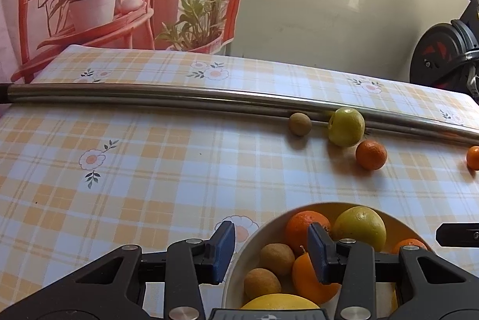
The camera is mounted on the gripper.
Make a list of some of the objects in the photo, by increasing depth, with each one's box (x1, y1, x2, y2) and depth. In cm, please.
- yellow fruit: [240, 293, 319, 310]; 15.9 cm
- orange fruit: [292, 253, 341, 305]; 18.9 cm
- yellow fruit: [244, 268, 281, 299]; 19.0 cm
- round fruit bowl: [223, 203, 424, 319]; 20.6 cm
- yellow fruit: [260, 243, 295, 277]; 20.6 cm
- yellow fruit: [331, 206, 386, 252]; 21.7 cm
- orange fruit: [284, 211, 331, 256]; 22.1 cm
- orange fruit: [355, 140, 387, 170]; 31.5 cm
- yellow fruit: [328, 108, 365, 147]; 32.7 cm
- yellow fruit: [288, 112, 312, 136]; 34.2 cm

